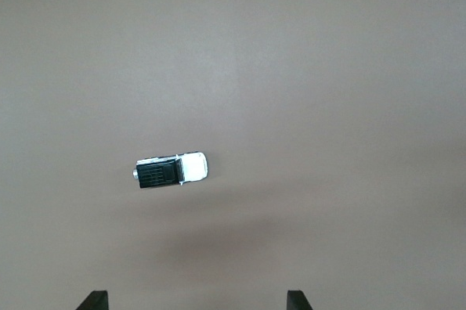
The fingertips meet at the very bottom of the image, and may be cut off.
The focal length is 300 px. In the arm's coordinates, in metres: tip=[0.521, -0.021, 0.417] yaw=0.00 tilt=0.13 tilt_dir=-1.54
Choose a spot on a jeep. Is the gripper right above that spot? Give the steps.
Jeep: at (171, 171)
Spot straight below the gripper: (211, 166)
Error right in the image ≈ -0.071 m
Error up in the image ≈ 0.001 m
Image right, in the arm's axes = (cos(yaw), sin(yaw)) = (cos(0.00), sin(0.00)) = (1.000, 0.000)
Image up, in the arm's axes = (-sin(yaw), cos(yaw)) = (0.000, 1.000)
Move = error right × image right + error up × image up = -0.071 × (1.000, 0.000) + 0.001 × (0.000, 1.000) = (-0.071, 0.001) m
Target = tip + move = (0.521, -0.021) + (-0.071, 0.001) = (0.450, -0.020) m
Length of the move = √((-0.071)² + 0.001²) = 0.071 m
Lined up (within 0.02 m)? 0.071 ≥ 0.02, so no
